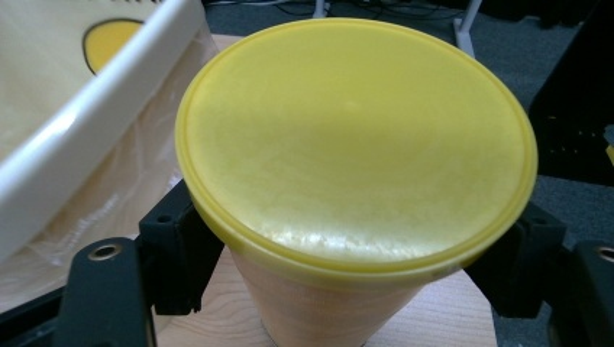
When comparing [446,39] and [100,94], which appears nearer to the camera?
[100,94]

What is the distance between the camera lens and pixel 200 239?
0.079m

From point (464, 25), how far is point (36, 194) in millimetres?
1796

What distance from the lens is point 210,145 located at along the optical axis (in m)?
0.069

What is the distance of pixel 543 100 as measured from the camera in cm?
101.8

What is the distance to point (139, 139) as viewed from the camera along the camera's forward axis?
0.396ft

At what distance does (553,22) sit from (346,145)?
2150mm

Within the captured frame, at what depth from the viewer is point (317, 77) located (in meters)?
0.083

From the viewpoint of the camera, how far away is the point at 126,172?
4.62 inches

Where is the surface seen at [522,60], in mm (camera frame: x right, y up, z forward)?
(1001, 526, 1449)

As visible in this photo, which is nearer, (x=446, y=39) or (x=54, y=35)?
(x=54, y=35)

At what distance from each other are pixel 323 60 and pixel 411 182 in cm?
4.4

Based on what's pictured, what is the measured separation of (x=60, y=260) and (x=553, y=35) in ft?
6.976

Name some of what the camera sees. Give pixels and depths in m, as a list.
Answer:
- yellow lid (355, 136): 0.071 m

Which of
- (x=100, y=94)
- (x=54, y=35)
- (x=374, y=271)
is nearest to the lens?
(x=374, y=271)

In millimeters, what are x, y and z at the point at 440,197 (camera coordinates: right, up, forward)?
(27, -5, 62)

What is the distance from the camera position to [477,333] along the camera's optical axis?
0.191 m

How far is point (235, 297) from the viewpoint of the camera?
20.4cm
